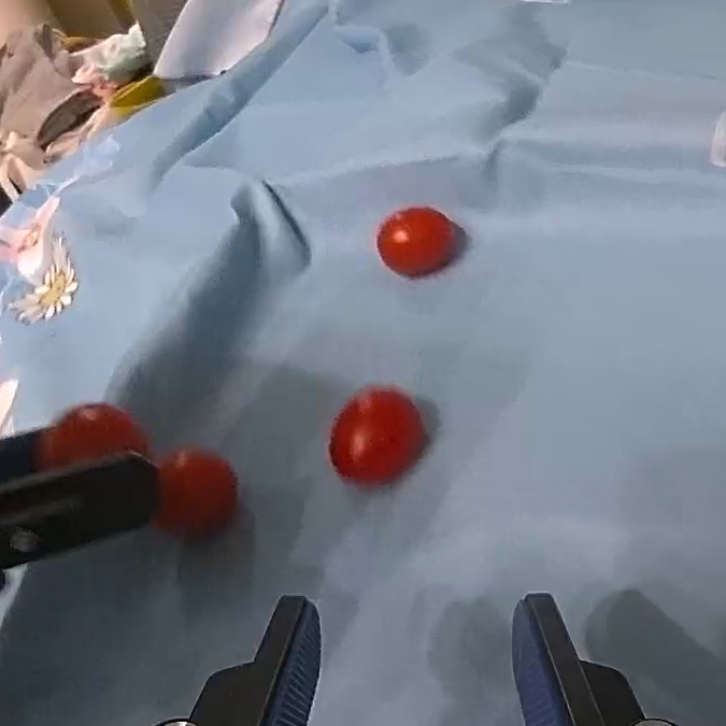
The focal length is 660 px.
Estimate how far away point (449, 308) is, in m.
0.230
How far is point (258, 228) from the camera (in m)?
0.265
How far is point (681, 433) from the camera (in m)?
0.171
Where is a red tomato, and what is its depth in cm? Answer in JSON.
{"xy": [380, 429], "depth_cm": 18.5}
